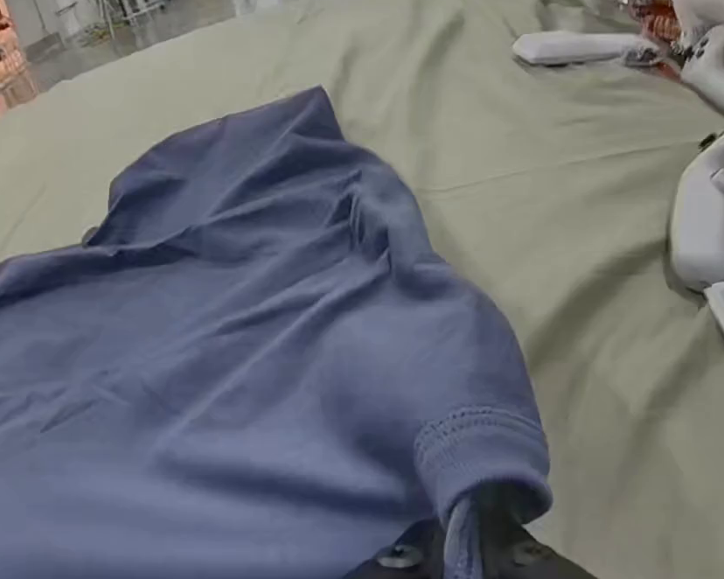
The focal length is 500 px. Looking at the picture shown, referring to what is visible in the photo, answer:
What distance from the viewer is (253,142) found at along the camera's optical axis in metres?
0.337

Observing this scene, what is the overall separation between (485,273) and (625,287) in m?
0.070

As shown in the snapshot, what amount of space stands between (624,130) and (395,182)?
182mm

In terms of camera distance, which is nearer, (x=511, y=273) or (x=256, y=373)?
(x=256, y=373)

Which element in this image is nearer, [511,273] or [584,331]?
[584,331]

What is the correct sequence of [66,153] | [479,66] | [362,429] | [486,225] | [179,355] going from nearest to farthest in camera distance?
[362,429] < [179,355] < [486,225] < [479,66] < [66,153]

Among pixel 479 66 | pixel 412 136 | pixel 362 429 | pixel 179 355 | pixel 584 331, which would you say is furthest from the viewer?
pixel 479 66

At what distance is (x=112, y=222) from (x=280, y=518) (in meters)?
0.246

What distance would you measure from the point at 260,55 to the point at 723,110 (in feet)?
1.775

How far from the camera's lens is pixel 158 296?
27.3cm

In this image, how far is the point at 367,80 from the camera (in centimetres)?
45.2

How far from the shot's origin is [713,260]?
0.644 ft

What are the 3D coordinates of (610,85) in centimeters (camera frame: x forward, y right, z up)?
(36.6, 20.5, 18.0)

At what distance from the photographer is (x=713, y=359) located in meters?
0.176

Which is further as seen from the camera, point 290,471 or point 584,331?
point 584,331

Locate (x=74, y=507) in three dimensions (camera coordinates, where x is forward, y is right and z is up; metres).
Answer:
(0.180, -0.127, -0.088)

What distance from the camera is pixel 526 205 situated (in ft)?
0.896

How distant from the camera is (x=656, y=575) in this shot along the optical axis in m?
0.126

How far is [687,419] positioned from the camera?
0.528ft

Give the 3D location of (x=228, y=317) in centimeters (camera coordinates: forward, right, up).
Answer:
(23.9, -6.5, -1.3)

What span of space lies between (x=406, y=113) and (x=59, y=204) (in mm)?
342

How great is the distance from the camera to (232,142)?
1.127 ft

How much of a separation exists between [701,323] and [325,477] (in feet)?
0.577
